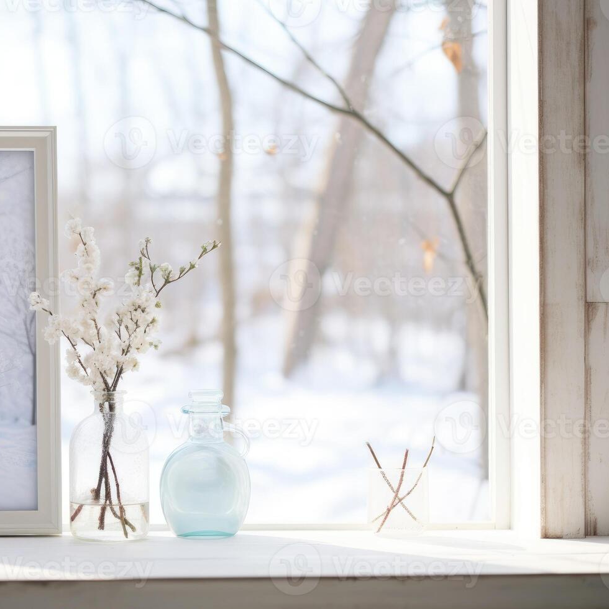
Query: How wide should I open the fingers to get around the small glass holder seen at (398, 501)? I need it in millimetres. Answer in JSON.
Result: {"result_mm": 58}
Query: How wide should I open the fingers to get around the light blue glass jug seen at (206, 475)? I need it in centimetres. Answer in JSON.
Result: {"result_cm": 7.7}
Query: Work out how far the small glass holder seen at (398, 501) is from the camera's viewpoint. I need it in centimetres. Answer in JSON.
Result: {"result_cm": 108.9}
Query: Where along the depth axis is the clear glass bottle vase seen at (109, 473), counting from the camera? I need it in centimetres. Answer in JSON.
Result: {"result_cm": 106.2}
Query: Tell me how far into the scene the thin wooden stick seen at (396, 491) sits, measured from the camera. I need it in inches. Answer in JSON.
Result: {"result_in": 42.9}
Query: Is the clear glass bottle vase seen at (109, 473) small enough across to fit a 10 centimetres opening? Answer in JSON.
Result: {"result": true}
